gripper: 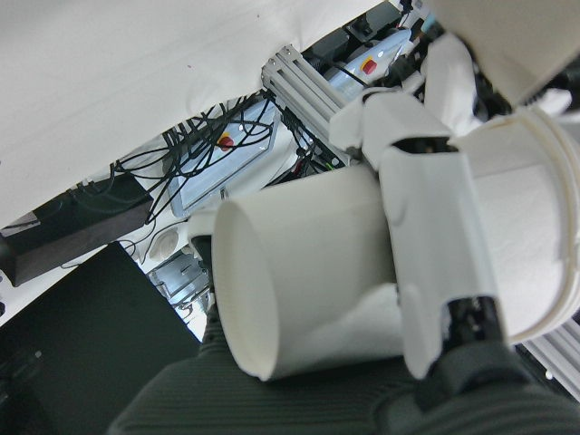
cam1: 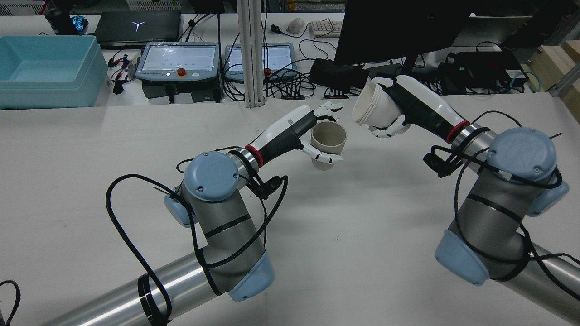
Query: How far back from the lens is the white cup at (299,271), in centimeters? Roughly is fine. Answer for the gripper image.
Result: 9 centimeters
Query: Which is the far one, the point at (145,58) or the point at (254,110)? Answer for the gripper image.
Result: the point at (254,110)
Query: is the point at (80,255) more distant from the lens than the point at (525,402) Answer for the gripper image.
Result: yes
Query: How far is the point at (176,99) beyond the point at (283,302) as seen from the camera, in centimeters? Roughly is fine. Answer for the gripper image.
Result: 44 centimeters
